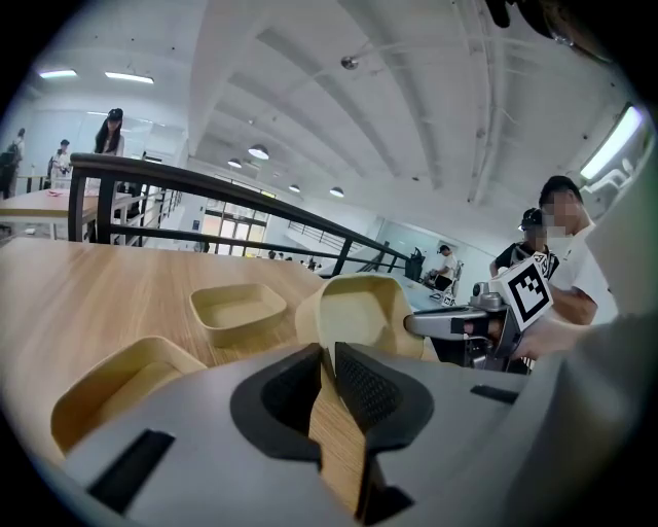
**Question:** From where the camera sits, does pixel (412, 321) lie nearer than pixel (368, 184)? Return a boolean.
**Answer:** True

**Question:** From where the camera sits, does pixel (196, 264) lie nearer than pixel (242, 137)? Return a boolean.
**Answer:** True

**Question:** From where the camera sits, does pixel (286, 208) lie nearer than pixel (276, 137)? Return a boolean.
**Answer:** True

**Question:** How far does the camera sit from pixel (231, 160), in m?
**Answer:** 4.01 m.

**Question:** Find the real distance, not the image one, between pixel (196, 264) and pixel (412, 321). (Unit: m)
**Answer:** 0.54 m.

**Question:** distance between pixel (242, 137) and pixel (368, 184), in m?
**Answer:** 4.54 m.

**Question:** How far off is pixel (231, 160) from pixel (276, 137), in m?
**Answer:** 1.67 m.

